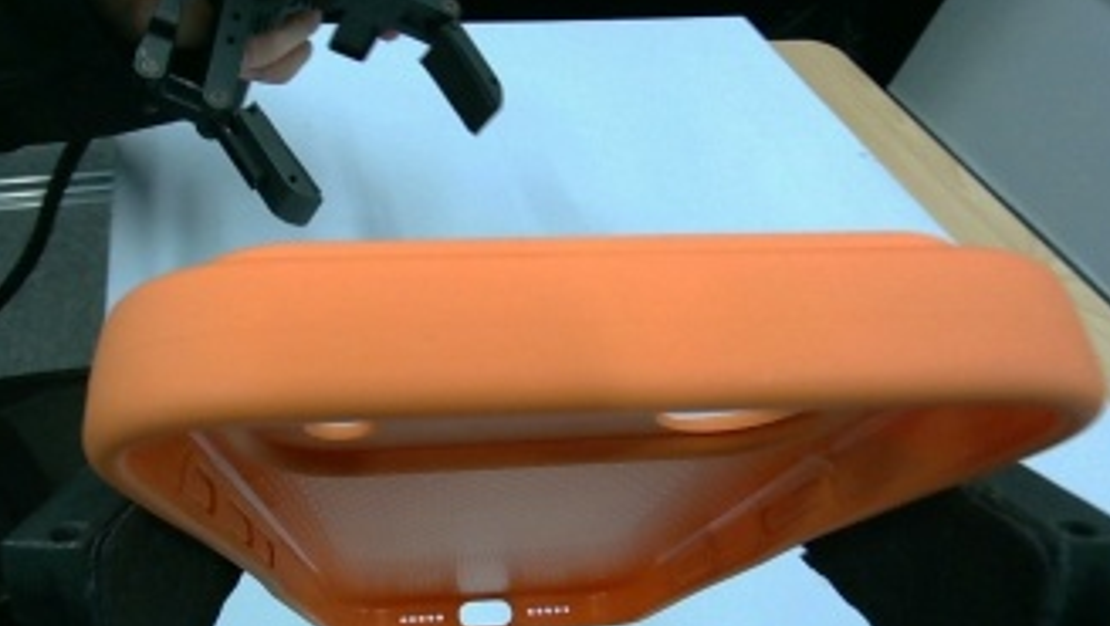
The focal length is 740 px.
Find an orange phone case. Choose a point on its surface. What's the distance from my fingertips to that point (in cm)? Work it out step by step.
Where the fingertips would meet: at (520, 424), depth ~ 11.2 cm
Orange phone case: at (492, 438), depth ~ 7.2 cm
Ahead = object depth - fingertip depth = 7.2 - 11.2 = -4.0 cm
Right of the fingertips ~ -0.6 cm
Down from the fingertips ~ -0.1 cm
Straight-line distance = sqrt(ahead**2 + right**2 + down**2) = sqrt((-4.0)**2 + (-0.6)**2 + (-0.1)**2) = 4.0 cm
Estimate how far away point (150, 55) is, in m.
0.23
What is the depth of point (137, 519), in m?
0.07
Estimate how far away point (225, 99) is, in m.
0.24
